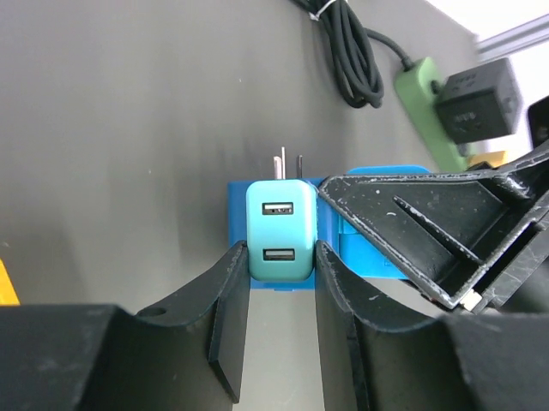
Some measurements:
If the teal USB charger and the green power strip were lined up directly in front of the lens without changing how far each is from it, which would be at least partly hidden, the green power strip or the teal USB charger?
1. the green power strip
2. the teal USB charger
1

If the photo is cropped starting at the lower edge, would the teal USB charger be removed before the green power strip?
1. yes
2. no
1

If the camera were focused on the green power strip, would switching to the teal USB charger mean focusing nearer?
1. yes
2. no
1

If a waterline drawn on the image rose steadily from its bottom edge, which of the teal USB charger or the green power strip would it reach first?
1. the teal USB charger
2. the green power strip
1

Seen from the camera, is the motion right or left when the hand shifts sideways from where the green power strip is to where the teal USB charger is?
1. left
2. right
1

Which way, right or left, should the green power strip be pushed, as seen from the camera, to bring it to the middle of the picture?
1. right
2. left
2

